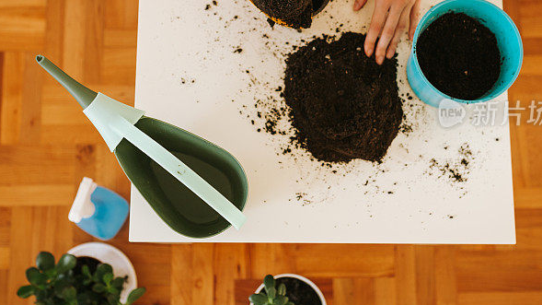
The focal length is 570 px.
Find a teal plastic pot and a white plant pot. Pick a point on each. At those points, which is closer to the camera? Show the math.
Teal plastic pot: pixel (494, 26), depth: about 77.5 cm
White plant pot: pixel (114, 263), depth: about 121.3 cm
Comparison: 77.5 < 121.3
Closer: teal plastic pot
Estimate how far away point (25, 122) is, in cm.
131.4
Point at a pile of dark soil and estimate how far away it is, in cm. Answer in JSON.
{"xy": [342, 99], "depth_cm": 82.1}
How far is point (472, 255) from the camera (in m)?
1.281
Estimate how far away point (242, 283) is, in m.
1.256
